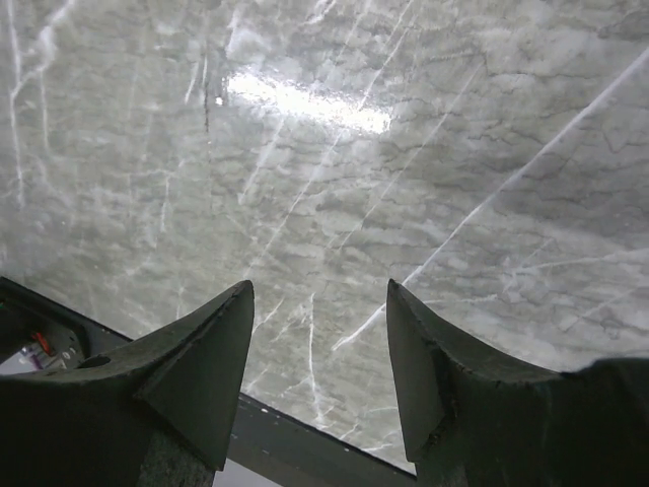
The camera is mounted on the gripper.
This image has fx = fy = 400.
### Which has more distance from the camera: the spot at pixel 307,308 or the spot at pixel 10,344? Reply in plain English.
That's the spot at pixel 10,344.

### Can you tell if the spot at pixel 372,420 is more than 700 millimeters away from the camera?
no

### camera to the spot at pixel 226,399 distance pls
Answer in mm. Reply in plain English.
It's 112 millimeters away.

### Camera-to-spot at pixel 185,124 range (mm)? Reply in plain English.
Estimated at 228 millimeters.

